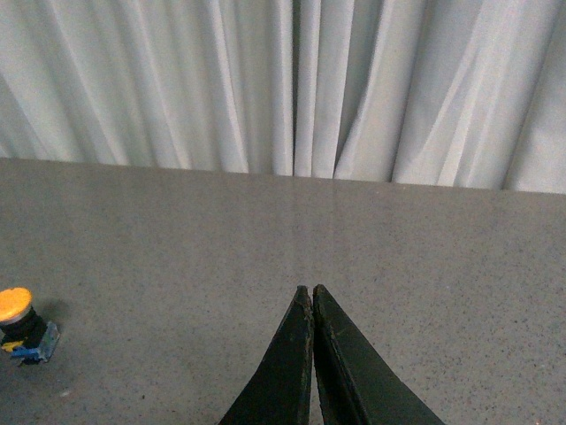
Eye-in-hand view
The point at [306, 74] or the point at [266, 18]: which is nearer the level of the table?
the point at [306, 74]

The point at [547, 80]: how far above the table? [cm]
around 17.8 centimeters

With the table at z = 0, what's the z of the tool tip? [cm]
around 21.9 centimeters

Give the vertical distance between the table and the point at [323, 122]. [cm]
around 10.7 centimeters

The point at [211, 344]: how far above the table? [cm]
around 0.0 centimeters

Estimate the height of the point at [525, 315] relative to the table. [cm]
around 0.0 centimeters

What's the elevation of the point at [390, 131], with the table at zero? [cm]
around 8.7 centimeters

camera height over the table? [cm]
around 29.3 centimeters

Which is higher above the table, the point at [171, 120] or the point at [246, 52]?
the point at [246, 52]

